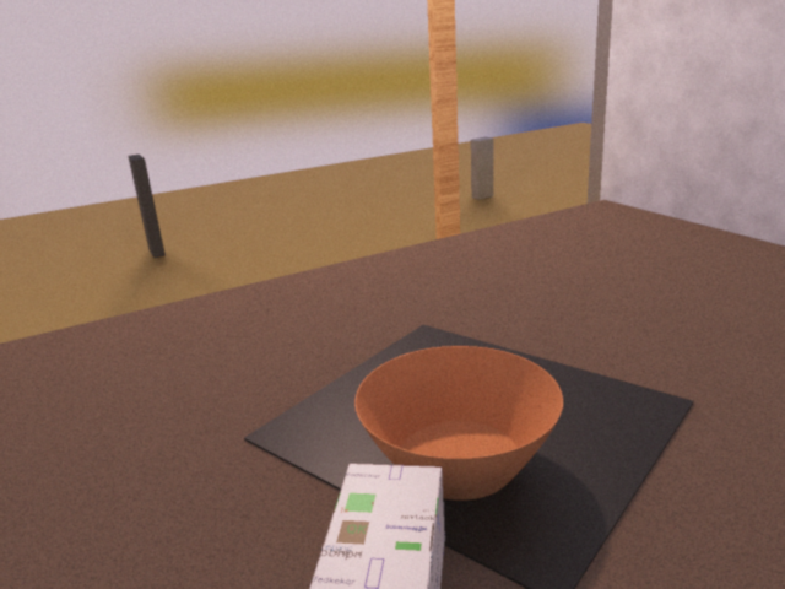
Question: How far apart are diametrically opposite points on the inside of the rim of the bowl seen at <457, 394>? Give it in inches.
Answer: 7 inches

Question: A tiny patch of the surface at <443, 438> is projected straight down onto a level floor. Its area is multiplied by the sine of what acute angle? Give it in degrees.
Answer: 90°

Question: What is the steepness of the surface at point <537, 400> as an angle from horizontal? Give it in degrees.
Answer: 63°

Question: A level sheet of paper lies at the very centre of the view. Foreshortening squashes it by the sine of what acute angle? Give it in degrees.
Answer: 23°

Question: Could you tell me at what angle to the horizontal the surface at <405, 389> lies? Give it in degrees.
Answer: 62°

